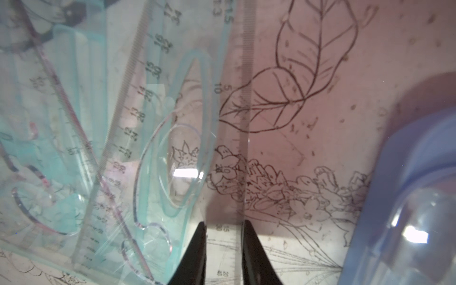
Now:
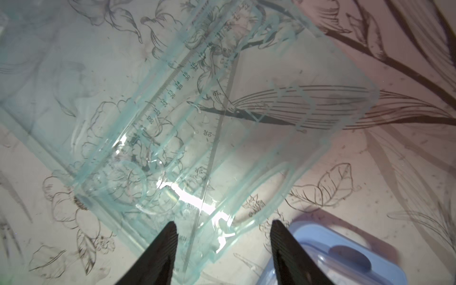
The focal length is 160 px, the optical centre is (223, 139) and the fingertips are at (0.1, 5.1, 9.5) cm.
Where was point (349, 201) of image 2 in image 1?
[361, 55]
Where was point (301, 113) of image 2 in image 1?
out of view
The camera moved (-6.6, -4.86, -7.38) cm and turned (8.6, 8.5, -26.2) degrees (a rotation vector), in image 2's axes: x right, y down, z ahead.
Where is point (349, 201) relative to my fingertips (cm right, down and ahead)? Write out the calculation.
In image 1: (361, 55)
Lens distortion: small, but non-square pixels can throw off triangulation
Depth: about 14.7 cm
Right of the camera: about 11.6 cm
Down from the camera: about 5.3 cm
Offset = (right, down, depth) - fingertips = (11.6, 5.3, 14.7) - (0.1, 5.1, 9.5) = (11.5, 0.2, 5.2) cm
Between the fingers? no
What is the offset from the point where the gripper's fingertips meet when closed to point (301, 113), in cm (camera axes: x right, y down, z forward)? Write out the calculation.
In image 1: out of view, so can't triangulate
Depth: about 14.2 cm
Right of the camera: about 6.9 cm
Down from the camera: about -2.1 cm
Offset = (right, down, depth) - fingertips = (6.9, -2.1, 14.2) - (0.1, 5.1, 9.5) = (6.8, -7.2, 4.7) cm
Between the fingers? no
